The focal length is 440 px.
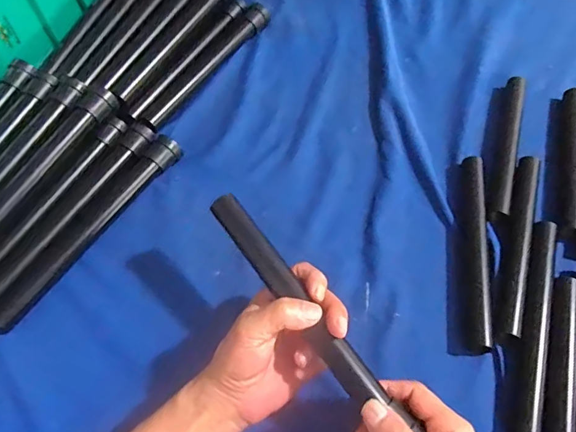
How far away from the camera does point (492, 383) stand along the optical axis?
1.283ft

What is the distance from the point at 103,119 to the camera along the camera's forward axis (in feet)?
1.696

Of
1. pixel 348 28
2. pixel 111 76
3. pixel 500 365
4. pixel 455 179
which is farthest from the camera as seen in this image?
pixel 348 28

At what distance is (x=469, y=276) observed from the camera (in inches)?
17.05

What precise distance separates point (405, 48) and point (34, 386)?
1.911ft

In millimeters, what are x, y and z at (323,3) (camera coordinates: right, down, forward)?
(55, -325, 671)

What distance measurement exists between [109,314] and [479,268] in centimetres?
36.9

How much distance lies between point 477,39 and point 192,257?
49.8 centimetres

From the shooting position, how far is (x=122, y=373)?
0.418 meters

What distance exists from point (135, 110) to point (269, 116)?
0.160m

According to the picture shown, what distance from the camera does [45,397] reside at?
1.357 feet

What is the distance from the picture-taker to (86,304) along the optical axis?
0.450m

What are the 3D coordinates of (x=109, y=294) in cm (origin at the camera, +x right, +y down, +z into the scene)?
(-17.6, 7.8, 45.4)

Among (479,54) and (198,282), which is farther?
(479,54)

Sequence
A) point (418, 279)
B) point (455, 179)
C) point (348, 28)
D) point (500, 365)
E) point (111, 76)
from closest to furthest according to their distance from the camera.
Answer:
point (500, 365)
point (418, 279)
point (455, 179)
point (111, 76)
point (348, 28)

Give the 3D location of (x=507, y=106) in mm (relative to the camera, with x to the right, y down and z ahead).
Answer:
(283, -141, 547)

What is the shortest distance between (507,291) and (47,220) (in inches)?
18.67

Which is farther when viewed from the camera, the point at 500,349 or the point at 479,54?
the point at 479,54

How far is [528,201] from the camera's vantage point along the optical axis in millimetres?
465

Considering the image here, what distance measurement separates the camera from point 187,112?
56.6cm

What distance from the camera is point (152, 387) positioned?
1.358 ft

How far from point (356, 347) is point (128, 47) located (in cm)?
46.0
